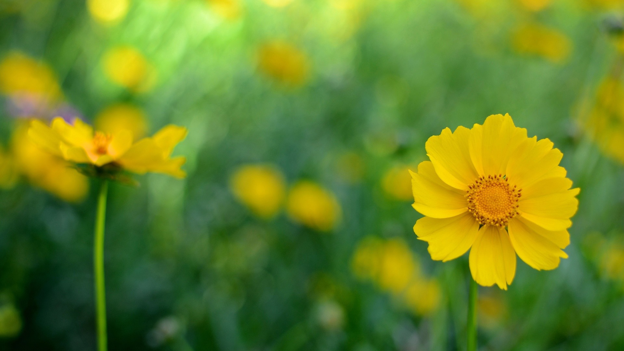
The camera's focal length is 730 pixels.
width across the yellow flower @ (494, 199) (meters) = 0.049
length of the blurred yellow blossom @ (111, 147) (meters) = 0.049
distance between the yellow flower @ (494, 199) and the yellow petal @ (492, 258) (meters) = 0.016
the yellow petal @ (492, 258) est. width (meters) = 0.013
